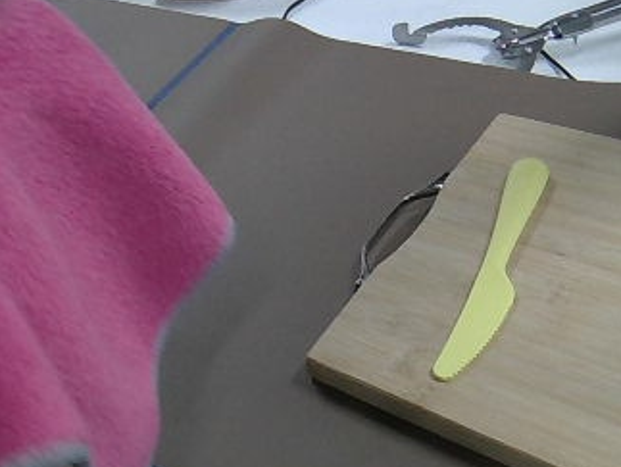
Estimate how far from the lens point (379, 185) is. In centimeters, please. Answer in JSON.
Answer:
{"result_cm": 60.0}
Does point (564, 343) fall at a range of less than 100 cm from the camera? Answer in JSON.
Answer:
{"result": true}
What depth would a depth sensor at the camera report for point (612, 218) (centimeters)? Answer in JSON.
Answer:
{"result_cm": 52.8}
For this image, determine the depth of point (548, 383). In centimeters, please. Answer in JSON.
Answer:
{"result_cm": 44.9}
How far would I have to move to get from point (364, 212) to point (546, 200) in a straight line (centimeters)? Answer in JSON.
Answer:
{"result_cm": 11.1}
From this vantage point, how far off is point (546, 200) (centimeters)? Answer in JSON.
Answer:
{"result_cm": 54.5}
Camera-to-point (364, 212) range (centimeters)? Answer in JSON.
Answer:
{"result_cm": 58.2}
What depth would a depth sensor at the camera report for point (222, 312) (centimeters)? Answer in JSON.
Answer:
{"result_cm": 53.2}
